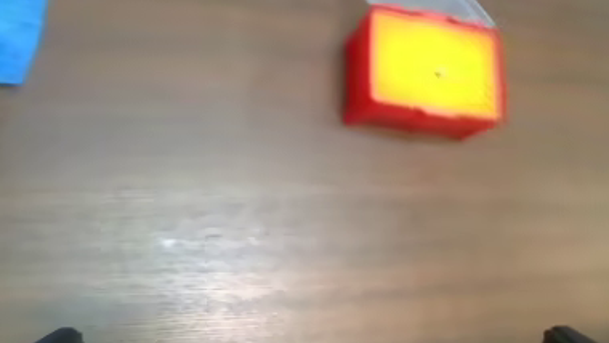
Looking at this photo, what's the depth of the surface at column 50, row 201?
36.1 cm
how far between the box @ column 427, row 71 and the surface at column 364, row 98
6.0 cm
Which one is more distant from the lens: the surface at column 563, row 207 or the surface at column 69, row 233?
the surface at column 563, row 207
Looking at this photo, what's the depth of the surface at column 79, row 24?
39.6 cm
Estimate how far from the lens the surface at column 149, row 249 is.
37.5 cm
What's the camera's distance to the box @ column 427, row 71?
42.2 cm
